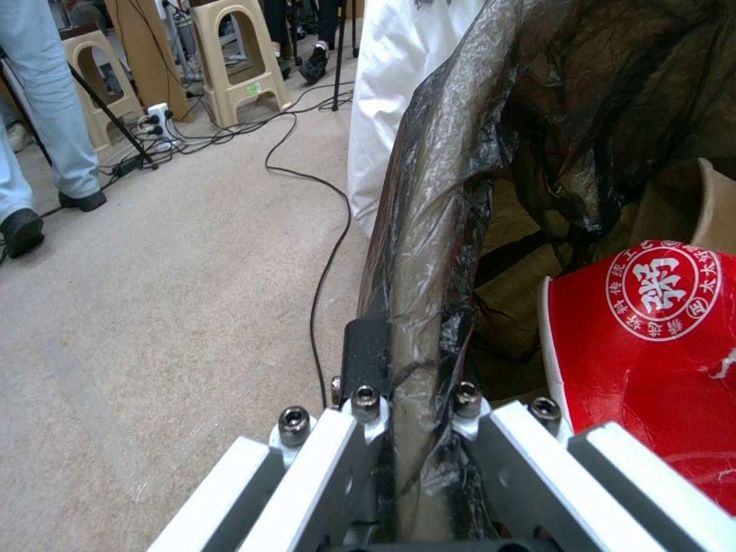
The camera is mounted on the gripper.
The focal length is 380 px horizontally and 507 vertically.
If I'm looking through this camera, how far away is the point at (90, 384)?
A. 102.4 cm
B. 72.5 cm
B
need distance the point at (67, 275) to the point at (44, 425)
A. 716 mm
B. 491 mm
B
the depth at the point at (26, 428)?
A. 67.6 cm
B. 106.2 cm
A
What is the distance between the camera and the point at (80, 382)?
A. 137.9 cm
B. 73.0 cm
B
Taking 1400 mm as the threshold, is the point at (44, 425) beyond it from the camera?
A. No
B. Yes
A
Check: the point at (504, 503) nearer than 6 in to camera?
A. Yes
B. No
A
